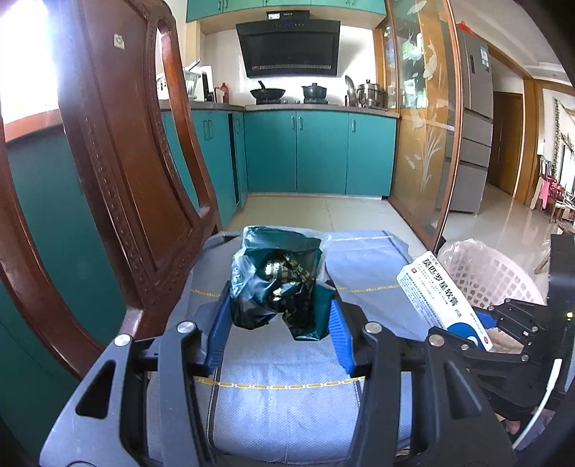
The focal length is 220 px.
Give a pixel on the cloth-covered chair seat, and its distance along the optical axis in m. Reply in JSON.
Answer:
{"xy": [288, 395], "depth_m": 0.199}

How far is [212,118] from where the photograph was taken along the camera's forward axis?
1.049m

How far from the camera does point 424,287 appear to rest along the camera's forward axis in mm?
175

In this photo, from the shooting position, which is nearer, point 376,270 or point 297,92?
point 376,270

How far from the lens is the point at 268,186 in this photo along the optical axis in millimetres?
1912

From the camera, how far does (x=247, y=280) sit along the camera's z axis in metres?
0.102

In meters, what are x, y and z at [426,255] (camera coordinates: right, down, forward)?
(0.155, 0.025, 0.194)

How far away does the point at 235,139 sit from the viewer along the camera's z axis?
4.673 ft

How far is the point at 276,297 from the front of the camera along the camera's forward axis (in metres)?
0.098

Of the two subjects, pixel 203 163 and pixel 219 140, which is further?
pixel 219 140

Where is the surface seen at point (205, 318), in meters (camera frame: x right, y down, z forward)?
(-0.031, 0.037, 0.083)

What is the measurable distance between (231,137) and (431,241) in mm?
1469

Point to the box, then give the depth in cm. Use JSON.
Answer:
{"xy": [441, 298], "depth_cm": 16.2}

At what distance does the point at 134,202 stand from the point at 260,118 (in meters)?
1.671

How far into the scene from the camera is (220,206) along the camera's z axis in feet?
4.227

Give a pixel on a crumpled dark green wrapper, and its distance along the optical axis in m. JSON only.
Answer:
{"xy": [279, 284], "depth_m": 0.099}

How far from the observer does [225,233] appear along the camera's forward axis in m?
0.473

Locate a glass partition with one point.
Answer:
(423, 144)

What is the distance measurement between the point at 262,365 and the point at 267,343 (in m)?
0.035

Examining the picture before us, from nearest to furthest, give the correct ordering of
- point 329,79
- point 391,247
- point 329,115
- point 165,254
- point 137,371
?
point 137,371
point 165,254
point 391,247
point 329,115
point 329,79

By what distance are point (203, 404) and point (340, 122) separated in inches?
73.32
